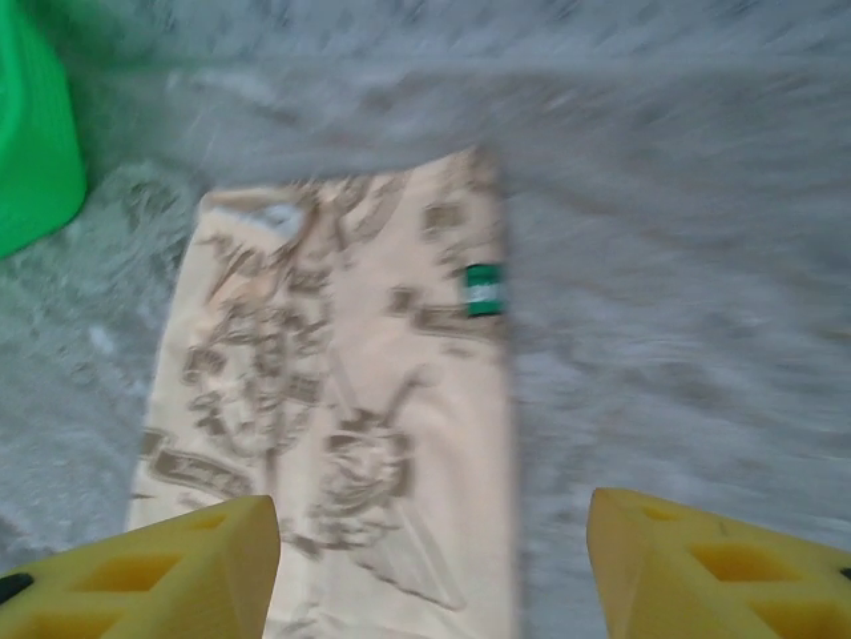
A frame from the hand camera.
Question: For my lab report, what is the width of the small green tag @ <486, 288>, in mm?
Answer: 26 mm

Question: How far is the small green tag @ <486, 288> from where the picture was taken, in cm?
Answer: 33.1 cm

